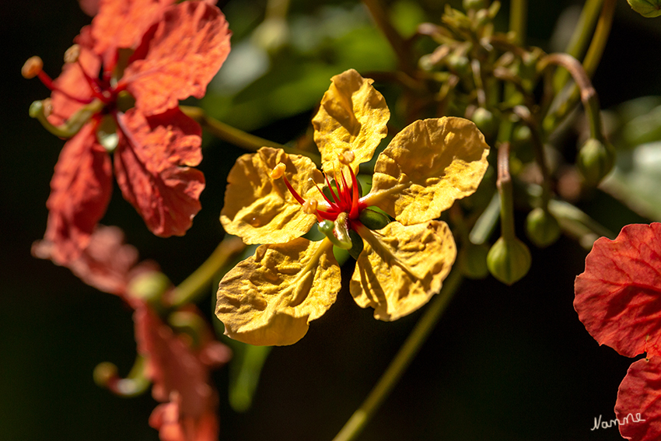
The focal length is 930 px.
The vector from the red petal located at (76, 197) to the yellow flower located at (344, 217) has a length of 1.8 inches.
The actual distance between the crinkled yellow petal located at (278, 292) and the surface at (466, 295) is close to 2.9 inches.
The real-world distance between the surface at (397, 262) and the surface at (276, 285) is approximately 0.6 inches.
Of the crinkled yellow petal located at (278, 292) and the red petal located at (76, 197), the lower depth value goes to the crinkled yellow petal.
